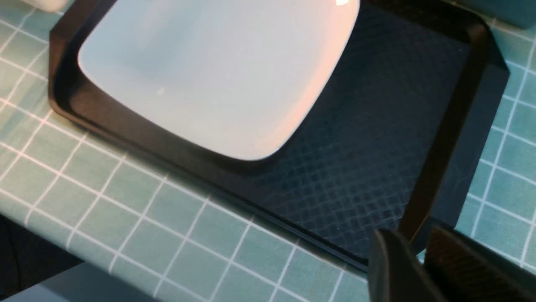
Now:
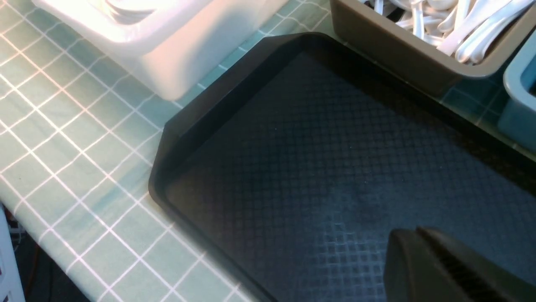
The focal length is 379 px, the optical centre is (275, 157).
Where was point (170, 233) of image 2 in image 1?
[85, 143]
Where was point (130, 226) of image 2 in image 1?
[42, 146]
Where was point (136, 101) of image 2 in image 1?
[17, 20]
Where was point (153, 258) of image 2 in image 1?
[73, 170]
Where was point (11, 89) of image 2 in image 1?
out of view
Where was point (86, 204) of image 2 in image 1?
out of view
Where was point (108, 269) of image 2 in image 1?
[28, 190]
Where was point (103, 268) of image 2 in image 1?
[23, 191]
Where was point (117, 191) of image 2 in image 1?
[19, 114]
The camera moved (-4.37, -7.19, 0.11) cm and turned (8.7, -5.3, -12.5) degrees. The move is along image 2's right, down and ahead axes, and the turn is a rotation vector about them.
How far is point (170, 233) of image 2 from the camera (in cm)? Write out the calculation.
Match in image 1: (85, 143)
Lens distortion: small
Corrected for the turn = (85, 143) rotated by (-8.7, 5.3, 12.5) degrees = (128, 164)
Shift in y = 164 - 233 = -69 px
Pixels from centre = 164 - 157 = 7 px
Depth = (focal length × move down - pixels from centre × move ahead) / shift = (379 × (-7.19) - 7 × 0.11) / (-69) = (-2725.01 - 0.77) / (-69) = -2725.78 / (-69) = 39.5 cm
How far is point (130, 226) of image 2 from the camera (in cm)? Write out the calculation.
Match in image 1: (42, 146)
Lens distortion: small
Corrected for the turn = (42, 146) rotated by (-8.7, 5.3, 12.5) degrees = (89, 158)
Shift in y = 158 - 226 = -68 px
Pixels from centre = 158 - 157 = 1 px
Depth = (focal length × move down - pixels from centre × move ahead) / shift = (379 × (-7.19) - 1 × 0.11) / (-68) = (-2725.01 - 0.11) / (-68) = -2725.12 / (-68) = 40.1 cm
